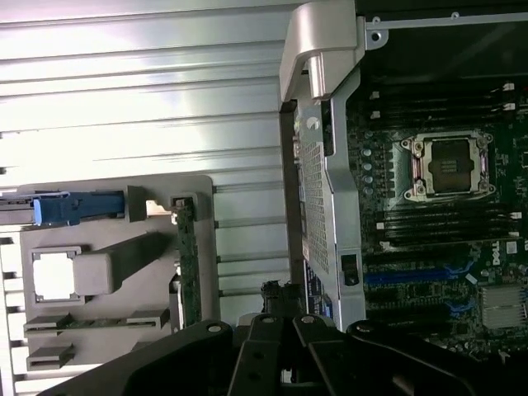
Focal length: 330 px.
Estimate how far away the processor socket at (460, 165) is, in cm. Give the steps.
Real size ≈ 8.5 cm
Edges: (411, 168), (488, 164)
Size in the image = √((488 − 411)² + (168 − 164)²) = 77 px
Depth = focal length × real size ÷ size in the image = 330 × 8.5 ÷ 77 = 36.4 cm
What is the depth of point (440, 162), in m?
0.351
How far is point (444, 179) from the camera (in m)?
0.352
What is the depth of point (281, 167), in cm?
36.7
